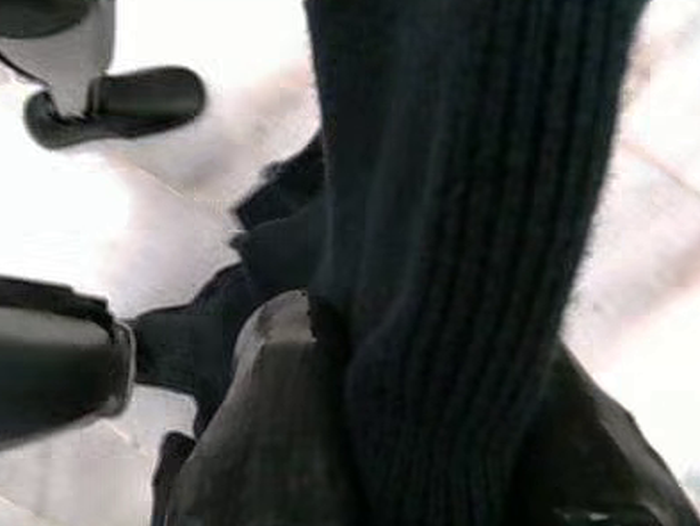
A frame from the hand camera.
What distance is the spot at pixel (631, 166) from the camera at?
0.785 metres.
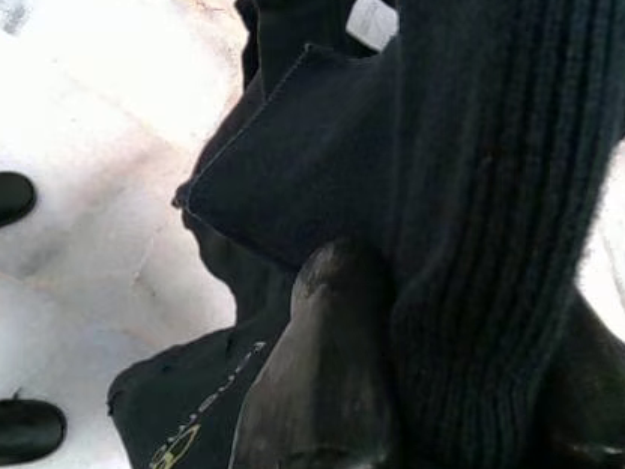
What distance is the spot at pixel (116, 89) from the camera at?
0.766 metres.
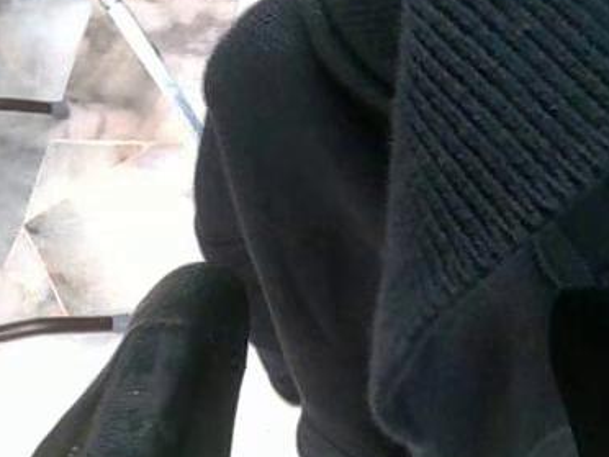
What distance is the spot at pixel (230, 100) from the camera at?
0.082 metres.
